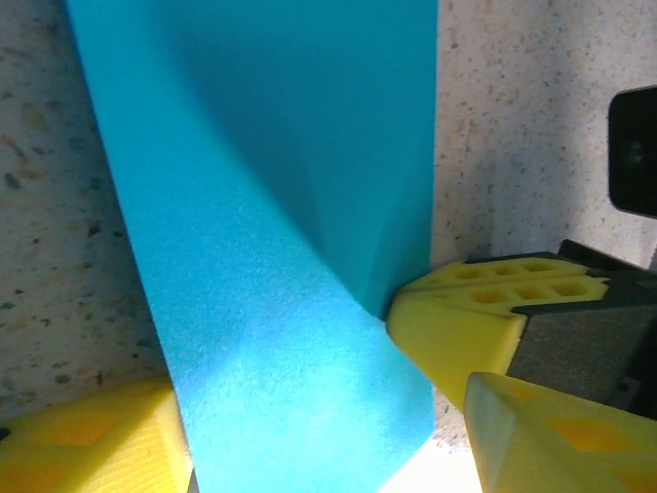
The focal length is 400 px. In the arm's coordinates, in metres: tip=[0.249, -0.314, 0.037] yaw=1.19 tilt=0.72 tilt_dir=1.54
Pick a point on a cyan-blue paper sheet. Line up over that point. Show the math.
Cyan-blue paper sheet: pixel (265, 125)
Going straight down, the gripper lands at: (287, 358)
Error right in the picture ≈ -0.005 m
Error up in the picture ≈ 0.061 m
Picture right, in the arm's axes = (cos(yaw), sin(yaw)) = (cos(1.19), sin(1.19)) = (0.372, 0.928)
Picture up, in the arm's axes = (-sin(yaw), cos(yaw)) = (-0.928, 0.372)
Move = error right × picture right + error up × picture up = -0.005 × (0.372, 0.928) + 0.061 × (-0.928, 0.372) = (-0.058, 0.018) m
Goal = tip + move = (0.249, -0.314) + (-0.058, 0.018) = (0.191, -0.296) m
Length of the move = √((-0.058)² + 0.018²) = 0.061 m
Already lined up (within 0.02 m)? 0.061 ≥ 0.02, so no
